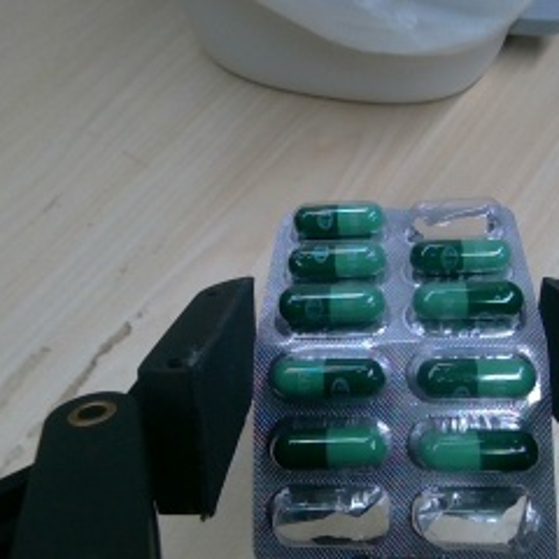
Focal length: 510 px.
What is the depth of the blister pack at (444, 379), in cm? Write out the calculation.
Actual span ~ 5.0 cm
Edges: (255, 379), (548, 379)
Span in the image = 548 - 255 = 293 px
Distance from the camera = focal length * actual span / span in the image = 510 * 5.0 / 293 = 8.7 cm
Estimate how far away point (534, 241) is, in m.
0.242
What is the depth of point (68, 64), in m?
0.297
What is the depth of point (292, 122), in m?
0.274
